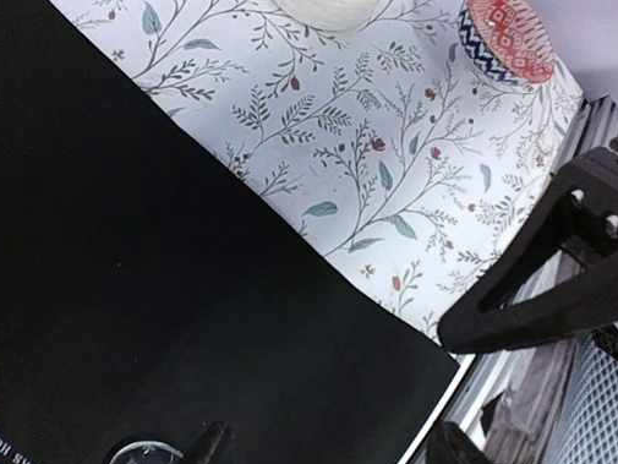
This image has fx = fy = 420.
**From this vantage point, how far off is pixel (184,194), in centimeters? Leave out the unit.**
26

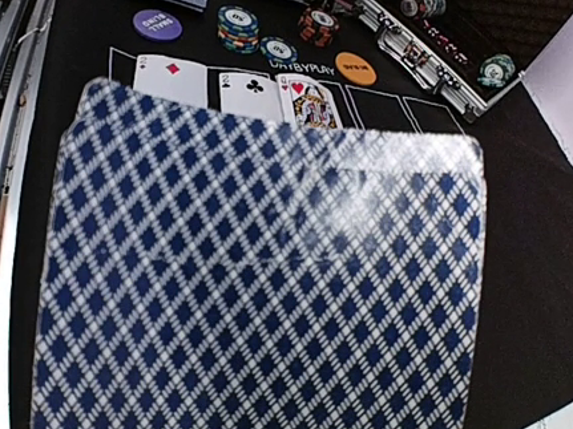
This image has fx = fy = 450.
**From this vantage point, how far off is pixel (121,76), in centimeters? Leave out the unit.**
32

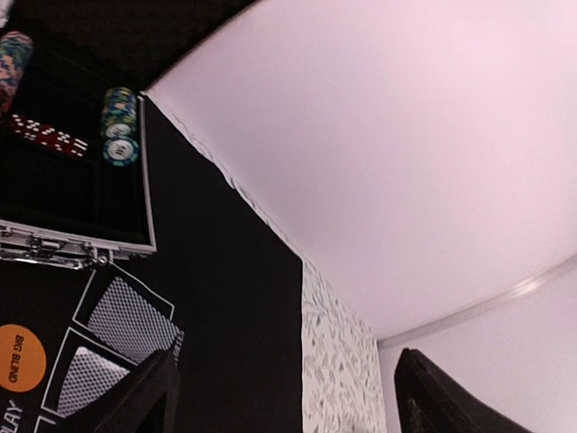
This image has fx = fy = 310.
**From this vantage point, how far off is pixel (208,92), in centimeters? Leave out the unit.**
43

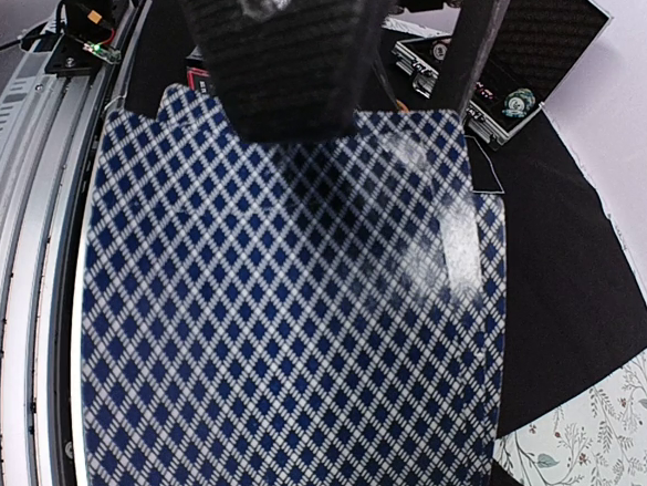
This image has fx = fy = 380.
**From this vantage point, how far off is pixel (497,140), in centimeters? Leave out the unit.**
45

